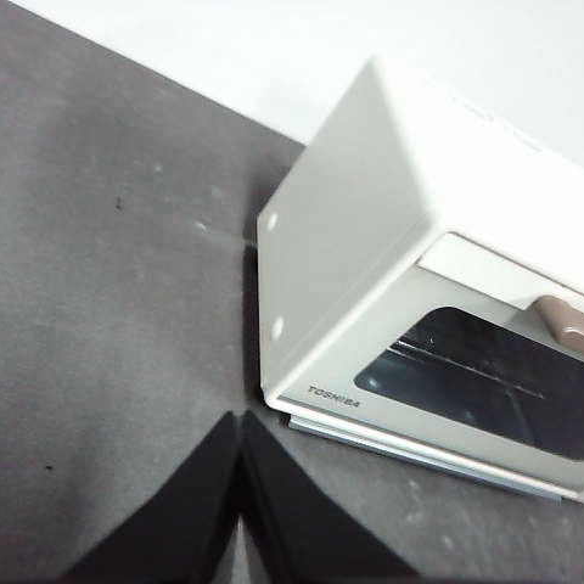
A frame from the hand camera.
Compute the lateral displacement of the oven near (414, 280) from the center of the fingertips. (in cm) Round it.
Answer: 9 to the right
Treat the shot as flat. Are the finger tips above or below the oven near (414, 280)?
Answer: below
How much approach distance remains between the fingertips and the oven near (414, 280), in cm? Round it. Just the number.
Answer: 17
